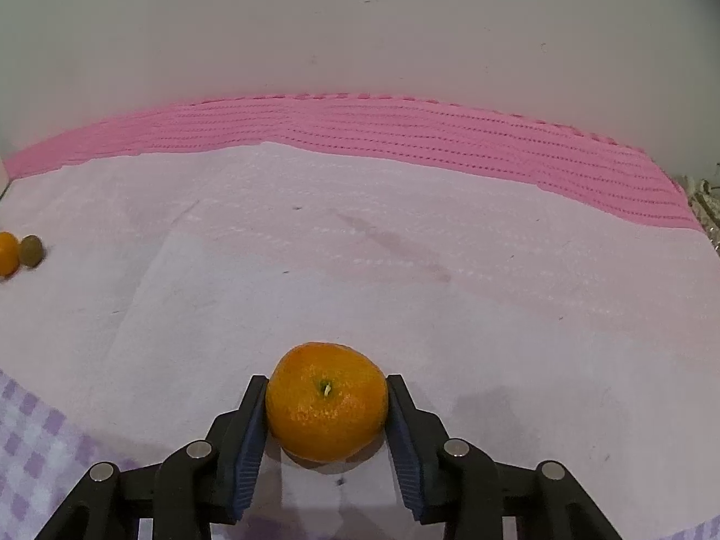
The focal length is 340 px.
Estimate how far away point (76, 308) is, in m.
0.164
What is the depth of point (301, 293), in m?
0.160
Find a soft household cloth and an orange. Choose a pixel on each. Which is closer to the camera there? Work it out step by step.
Soft household cloth: at (565, 328), depth ≈ 13.8 cm
Orange: at (325, 392), depth ≈ 9.6 cm
Depths: 9.6 < 13.8
Answer: orange
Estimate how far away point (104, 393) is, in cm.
12.9
